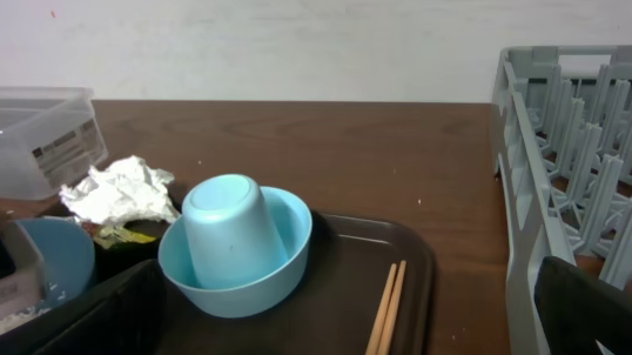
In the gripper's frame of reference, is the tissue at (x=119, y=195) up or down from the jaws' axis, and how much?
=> down: 0.131 m
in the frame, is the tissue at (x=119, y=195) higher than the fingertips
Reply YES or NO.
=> YES
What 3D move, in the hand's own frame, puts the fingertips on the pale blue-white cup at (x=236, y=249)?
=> left: 0.075 m / down: 0.102 m / forward: 0.142 m
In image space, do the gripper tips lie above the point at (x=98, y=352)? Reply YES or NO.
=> YES
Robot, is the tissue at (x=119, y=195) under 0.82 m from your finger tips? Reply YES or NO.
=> YES
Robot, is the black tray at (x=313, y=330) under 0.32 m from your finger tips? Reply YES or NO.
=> YES
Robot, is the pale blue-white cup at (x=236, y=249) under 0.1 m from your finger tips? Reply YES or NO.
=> NO
